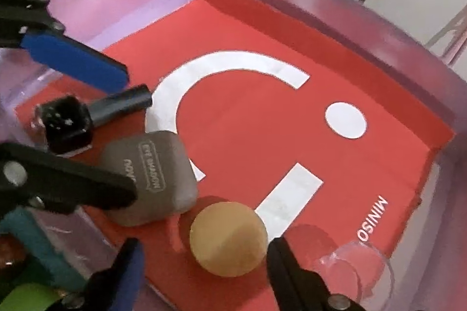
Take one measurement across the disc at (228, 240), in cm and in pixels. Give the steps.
True size ≈ 3.7 cm
Opposite edges: (228, 201), (228, 277)
Apparent size = 277 − 201 = 76 px
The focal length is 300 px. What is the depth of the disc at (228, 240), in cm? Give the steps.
Depth = focal length × true size ÷ apparent size = 300 × 3.7 ÷ 76 = 14.6 cm
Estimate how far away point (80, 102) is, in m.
0.17
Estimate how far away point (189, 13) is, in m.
0.25
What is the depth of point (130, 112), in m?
0.18
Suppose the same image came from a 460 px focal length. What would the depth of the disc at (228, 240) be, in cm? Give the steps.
Depth = focal length × true size ÷ apparent size = 460 × 3.7 ÷ 76 = 22.4 cm
